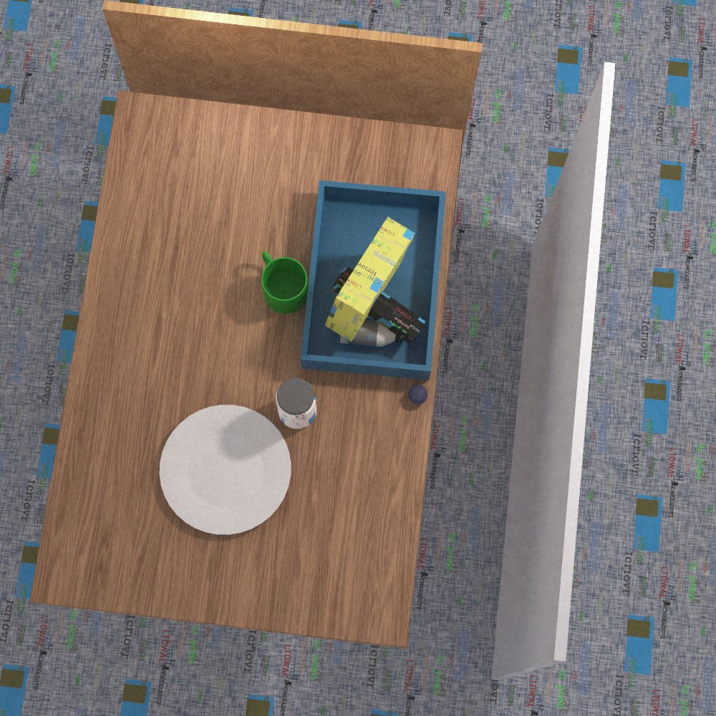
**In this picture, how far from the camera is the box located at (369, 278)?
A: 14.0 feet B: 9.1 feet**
B

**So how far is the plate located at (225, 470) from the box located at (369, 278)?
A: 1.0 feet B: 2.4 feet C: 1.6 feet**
C

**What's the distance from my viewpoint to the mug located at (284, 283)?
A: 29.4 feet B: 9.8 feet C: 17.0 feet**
B

